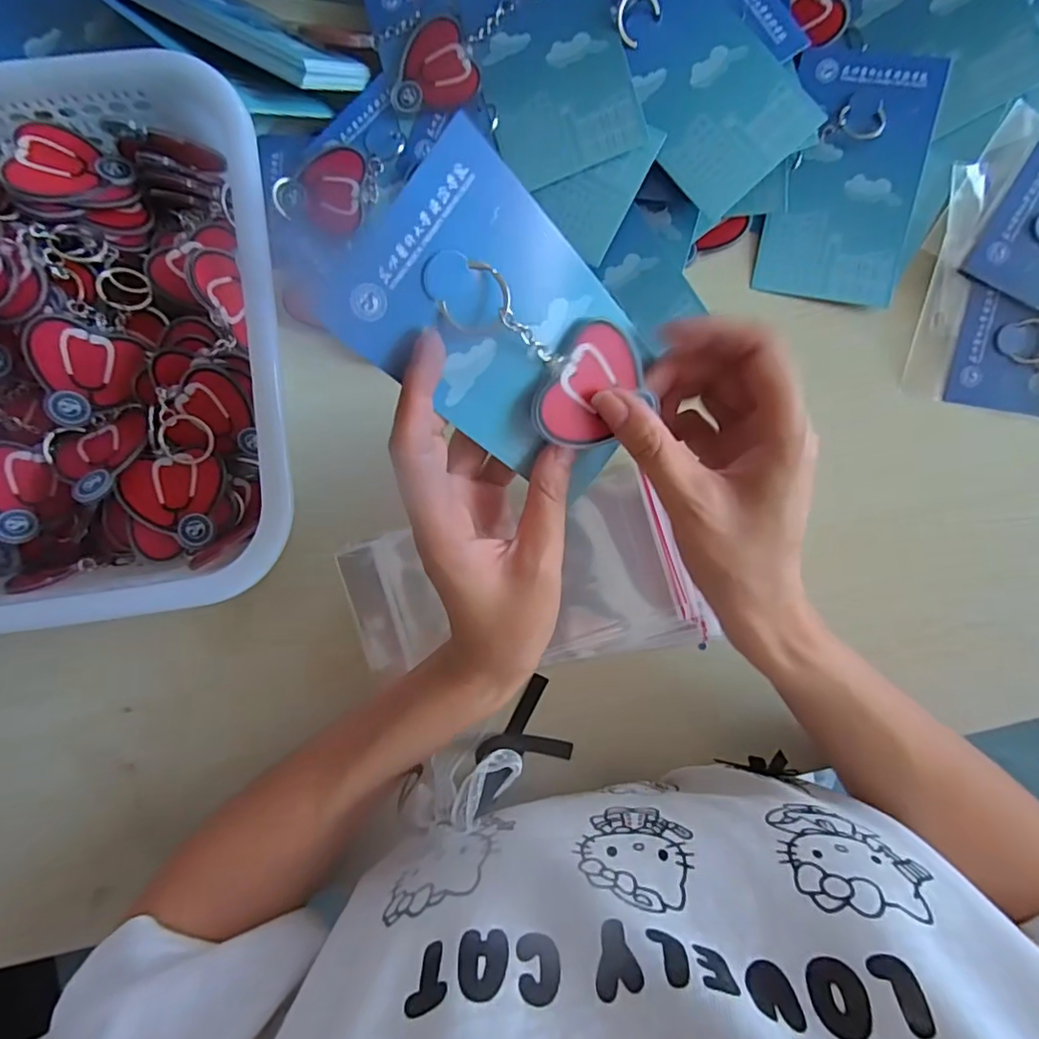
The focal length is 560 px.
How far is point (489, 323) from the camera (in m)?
0.210
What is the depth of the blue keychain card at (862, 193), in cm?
33.0
